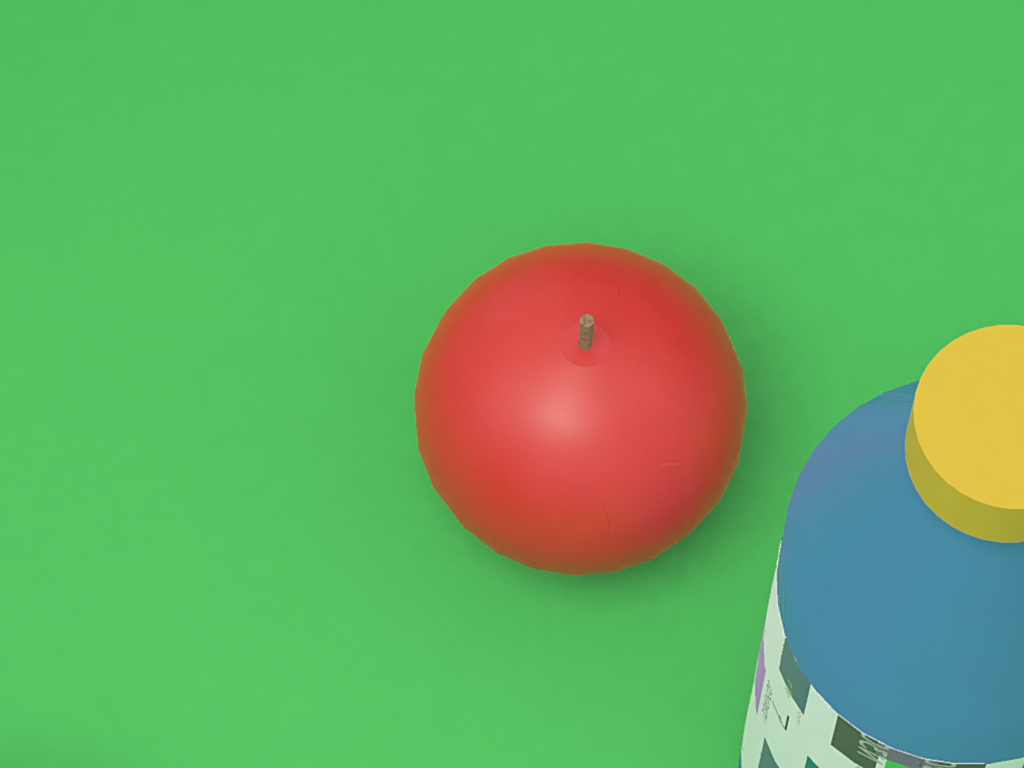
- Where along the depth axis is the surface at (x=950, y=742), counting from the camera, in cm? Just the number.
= 68
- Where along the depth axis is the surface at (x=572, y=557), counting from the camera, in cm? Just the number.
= 78
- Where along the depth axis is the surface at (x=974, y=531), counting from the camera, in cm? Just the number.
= 64
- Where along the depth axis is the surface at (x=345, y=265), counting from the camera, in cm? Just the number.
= 83
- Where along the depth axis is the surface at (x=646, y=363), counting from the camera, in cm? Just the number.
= 77
